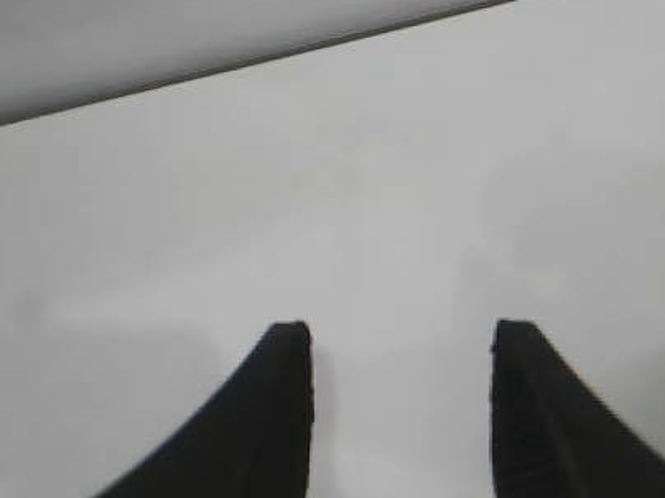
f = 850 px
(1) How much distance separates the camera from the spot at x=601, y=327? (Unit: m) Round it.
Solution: approximately 0.29 m
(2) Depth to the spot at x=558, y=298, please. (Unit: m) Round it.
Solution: approximately 0.29 m
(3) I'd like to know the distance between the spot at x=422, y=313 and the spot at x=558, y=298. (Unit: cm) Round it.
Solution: approximately 5 cm
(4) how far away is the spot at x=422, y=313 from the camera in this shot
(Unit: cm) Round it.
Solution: approximately 28 cm
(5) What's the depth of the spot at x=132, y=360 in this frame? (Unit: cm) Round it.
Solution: approximately 27 cm
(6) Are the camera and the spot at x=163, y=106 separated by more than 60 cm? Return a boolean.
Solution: false
